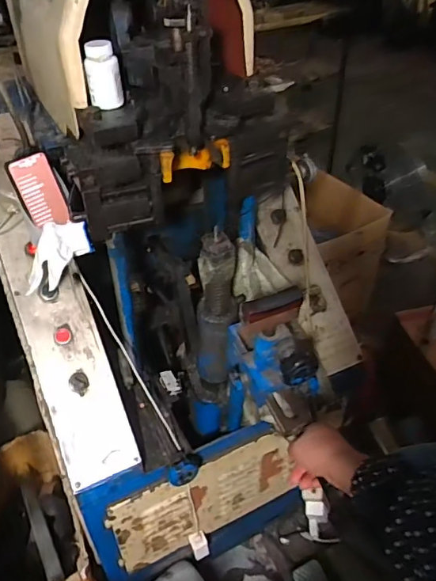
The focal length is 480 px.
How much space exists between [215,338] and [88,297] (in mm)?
261

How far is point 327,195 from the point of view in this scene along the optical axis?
5.004ft

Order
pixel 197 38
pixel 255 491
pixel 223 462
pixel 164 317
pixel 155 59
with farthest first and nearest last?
pixel 164 317 > pixel 255 491 > pixel 223 462 > pixel 155 59 > pixel 197 38

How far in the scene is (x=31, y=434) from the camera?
1.23m

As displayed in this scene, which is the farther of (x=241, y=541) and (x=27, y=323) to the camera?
(x=241, y=541)

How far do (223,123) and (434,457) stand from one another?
116.5 cm

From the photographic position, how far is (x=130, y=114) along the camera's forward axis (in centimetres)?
70.2

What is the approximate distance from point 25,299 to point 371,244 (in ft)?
3.05

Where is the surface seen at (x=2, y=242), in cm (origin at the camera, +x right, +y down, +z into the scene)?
(-40.7, -9.1, 89.9)

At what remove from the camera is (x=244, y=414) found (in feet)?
3.29

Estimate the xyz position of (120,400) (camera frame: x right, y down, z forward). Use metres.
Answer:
(-0.181, 0.204, 0.902)

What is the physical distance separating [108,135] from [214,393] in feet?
1.90

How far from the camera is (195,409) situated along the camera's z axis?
115.3 cm

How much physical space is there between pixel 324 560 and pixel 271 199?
3.156 feet

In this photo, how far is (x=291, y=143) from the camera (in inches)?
91.76

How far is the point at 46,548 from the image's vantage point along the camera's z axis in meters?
1.05

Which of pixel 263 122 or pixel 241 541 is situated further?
pixel 241 541

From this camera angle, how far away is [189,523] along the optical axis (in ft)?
3.59

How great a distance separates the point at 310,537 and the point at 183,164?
3.486 ft

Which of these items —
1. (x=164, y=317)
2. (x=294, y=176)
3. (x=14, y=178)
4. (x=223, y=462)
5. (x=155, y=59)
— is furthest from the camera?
(x=164, y=317)

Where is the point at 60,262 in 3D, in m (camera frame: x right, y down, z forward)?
(-0.240, -0.043, 0.727)

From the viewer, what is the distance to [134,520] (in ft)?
3.22
